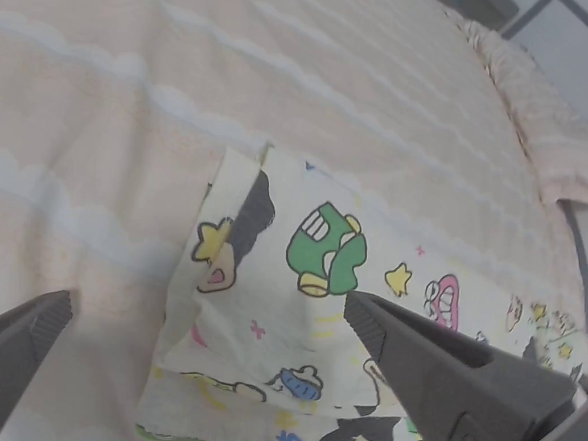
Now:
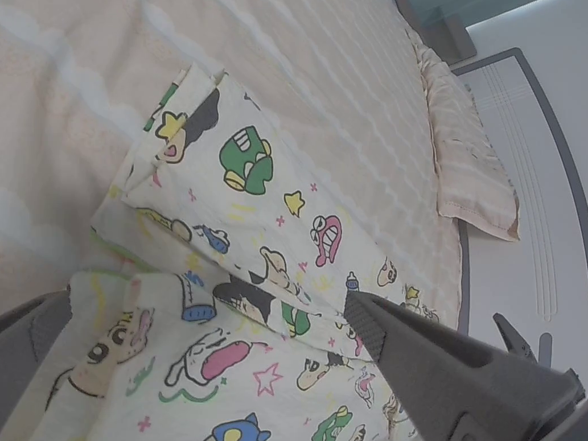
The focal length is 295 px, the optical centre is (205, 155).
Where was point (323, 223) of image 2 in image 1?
[437, 289]
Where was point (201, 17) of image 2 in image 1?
[227, 80]
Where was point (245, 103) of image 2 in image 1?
[309, 176]
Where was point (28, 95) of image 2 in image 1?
[19, 262]
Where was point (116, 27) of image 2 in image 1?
[119, 132]
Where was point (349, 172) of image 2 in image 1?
[450, 207]
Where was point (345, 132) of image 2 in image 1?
[433, 158]
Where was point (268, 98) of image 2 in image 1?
[337, 155]
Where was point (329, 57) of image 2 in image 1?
[386, 73]
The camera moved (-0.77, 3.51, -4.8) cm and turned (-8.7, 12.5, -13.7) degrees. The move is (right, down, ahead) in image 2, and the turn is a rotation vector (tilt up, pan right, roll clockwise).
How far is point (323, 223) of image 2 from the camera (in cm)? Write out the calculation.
Match in image 1: (437, 289)
Lens distortion: too large to triangulate
Estimated depth ≈ 24.0 cm
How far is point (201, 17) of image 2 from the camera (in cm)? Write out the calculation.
Match in image 1: (227, 80)
Lens distortion: too large to triangulate
Estimated depth ≈ 21.6 cm
